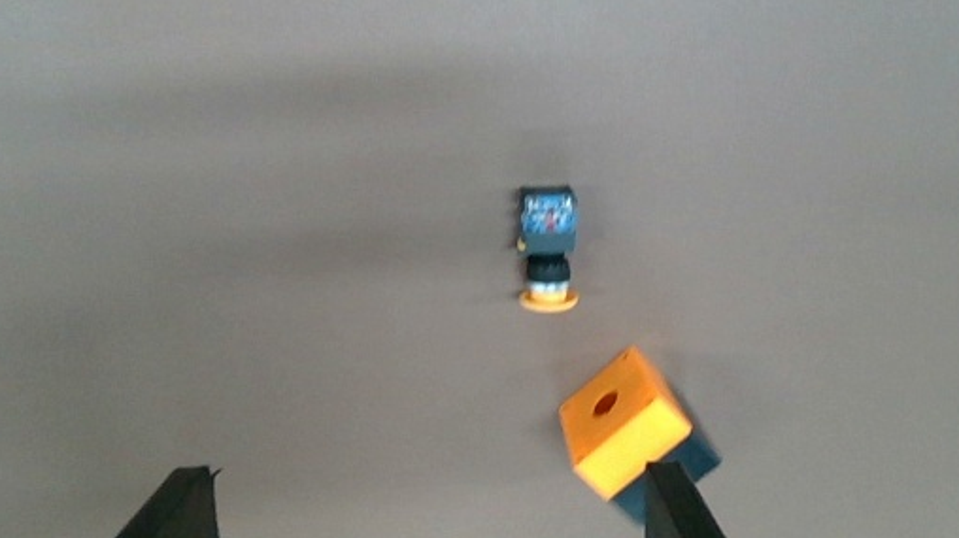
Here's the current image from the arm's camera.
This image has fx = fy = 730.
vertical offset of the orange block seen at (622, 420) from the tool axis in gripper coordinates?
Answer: The gripper's vertical error to the orange block seen at (622, 420), expressed in its own frame, is 10.6 centimeters down.
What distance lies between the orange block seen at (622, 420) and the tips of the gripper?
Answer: The separation between the fingertips and the orange block seen at (622, 420) measures 32.0 centimeters.
